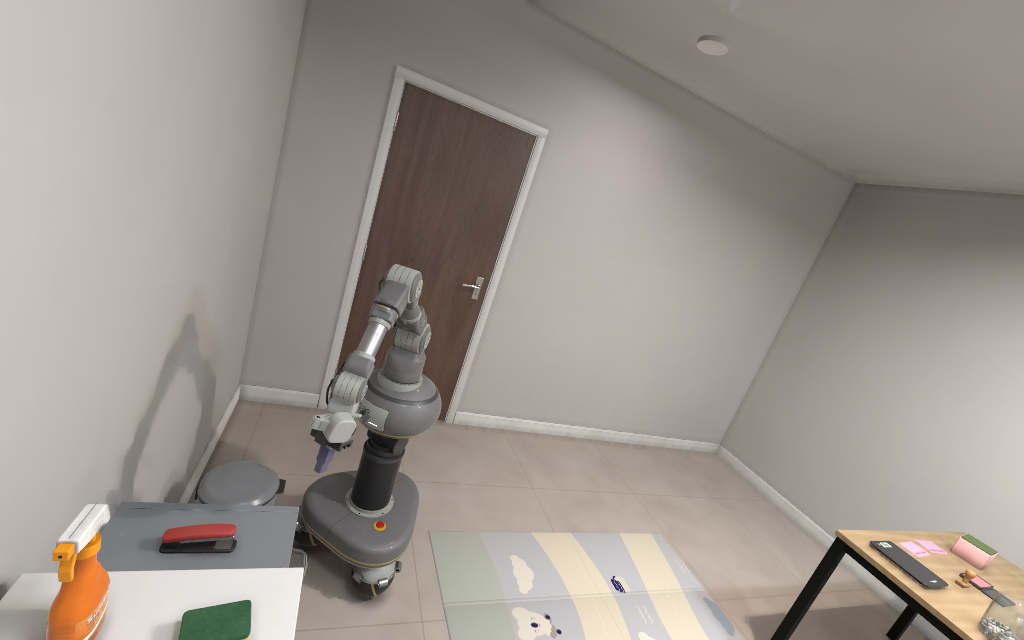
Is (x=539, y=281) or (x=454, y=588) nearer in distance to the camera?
(x=454, y=588)

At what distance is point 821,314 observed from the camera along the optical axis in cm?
350.6

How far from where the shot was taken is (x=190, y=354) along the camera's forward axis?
1.44 meters

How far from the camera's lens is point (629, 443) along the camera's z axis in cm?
371.5

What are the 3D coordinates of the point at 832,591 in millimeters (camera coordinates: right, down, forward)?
(1998, 1693, 2688)

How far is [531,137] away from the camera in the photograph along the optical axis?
2566 millimetres

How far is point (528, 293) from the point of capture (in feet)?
9.59

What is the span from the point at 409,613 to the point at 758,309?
3396 millimetres

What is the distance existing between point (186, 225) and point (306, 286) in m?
1.37

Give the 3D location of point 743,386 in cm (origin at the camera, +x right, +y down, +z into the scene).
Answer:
(211.0, 60.6, 392.8)

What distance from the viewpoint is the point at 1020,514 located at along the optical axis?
235.1 cm

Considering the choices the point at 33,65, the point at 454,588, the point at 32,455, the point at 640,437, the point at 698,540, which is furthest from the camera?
the point at 640,437

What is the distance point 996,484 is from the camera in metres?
2.45

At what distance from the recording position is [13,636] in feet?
2.03

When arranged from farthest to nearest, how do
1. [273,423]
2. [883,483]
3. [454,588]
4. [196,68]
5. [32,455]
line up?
[883,483] > [273,423] > [454,588] > [196,68] > [32,455]

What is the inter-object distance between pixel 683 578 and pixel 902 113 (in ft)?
8.65

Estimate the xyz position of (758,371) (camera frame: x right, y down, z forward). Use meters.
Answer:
(2.231, 0.466, 3.901)

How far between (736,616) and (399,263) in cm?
264.5

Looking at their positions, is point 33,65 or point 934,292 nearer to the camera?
point 33,65

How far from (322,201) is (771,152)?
10.063 feet

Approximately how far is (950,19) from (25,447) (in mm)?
2611

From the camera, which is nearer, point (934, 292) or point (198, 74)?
point (198, 74)

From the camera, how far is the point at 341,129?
2251 millimetres
